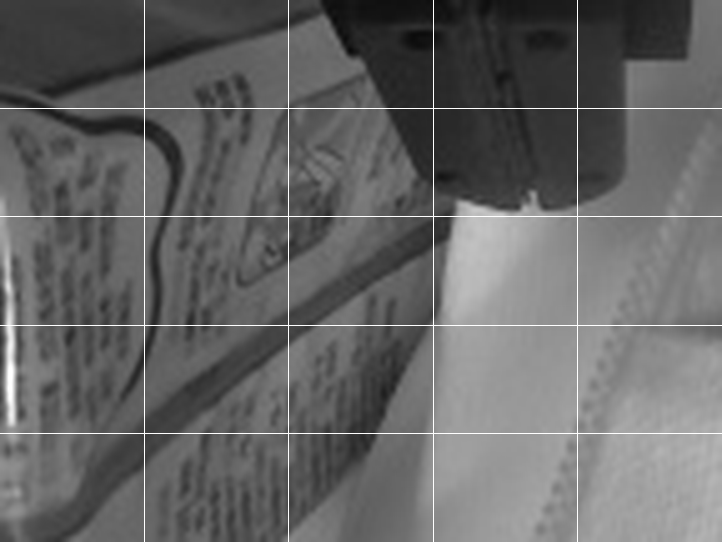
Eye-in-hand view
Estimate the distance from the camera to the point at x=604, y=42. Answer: 7.7 centimeters
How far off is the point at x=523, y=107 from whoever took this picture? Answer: 8.9 centimeters
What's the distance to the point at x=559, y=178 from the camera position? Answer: 10.3 centimeters
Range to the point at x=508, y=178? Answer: 10.1 centimeters
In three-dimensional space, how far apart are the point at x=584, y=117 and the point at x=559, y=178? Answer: 1.5 centimeters
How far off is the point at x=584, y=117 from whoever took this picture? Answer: 8.9 centimeters
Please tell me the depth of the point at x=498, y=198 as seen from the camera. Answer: 10.7 centimeters
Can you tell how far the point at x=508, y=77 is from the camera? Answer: 8.5 centimeters
